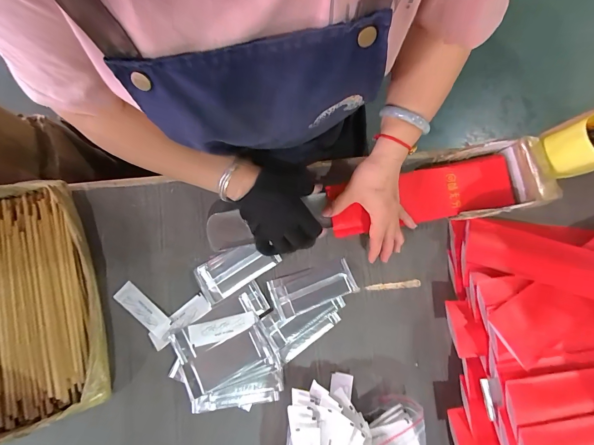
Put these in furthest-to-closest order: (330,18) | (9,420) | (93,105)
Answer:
(9,420) > (93,105) > (330,18)

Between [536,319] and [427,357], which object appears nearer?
[536,319]

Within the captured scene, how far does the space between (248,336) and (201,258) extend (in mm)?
134

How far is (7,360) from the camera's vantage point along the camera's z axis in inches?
15.23

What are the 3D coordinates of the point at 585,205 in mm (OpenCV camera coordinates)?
(482, -28, 503)

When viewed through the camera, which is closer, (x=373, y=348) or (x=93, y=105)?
(x=93, y=105)

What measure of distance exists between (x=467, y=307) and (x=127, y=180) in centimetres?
53.8

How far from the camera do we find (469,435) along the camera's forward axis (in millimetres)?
396

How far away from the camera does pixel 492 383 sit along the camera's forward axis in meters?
0.400

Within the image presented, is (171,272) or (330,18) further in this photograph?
(171,272)

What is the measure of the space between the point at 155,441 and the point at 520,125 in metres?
1.472

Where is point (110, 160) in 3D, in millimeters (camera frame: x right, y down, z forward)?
(-613, -203, 986)

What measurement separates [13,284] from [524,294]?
2.274 feet

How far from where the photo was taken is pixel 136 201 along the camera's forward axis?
0.463 meters

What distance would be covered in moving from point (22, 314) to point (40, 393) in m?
0.104

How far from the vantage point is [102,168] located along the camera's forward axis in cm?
95.8

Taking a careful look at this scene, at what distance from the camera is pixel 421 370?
1.475 ft

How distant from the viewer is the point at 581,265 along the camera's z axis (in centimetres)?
43.3

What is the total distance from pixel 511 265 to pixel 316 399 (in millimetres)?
335

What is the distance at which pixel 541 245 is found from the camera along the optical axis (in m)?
0.450

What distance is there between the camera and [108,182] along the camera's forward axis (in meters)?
0.458

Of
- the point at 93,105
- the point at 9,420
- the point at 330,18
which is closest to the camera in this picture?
the point at 330,18

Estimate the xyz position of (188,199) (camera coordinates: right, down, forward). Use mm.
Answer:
(-168, -36, 466)
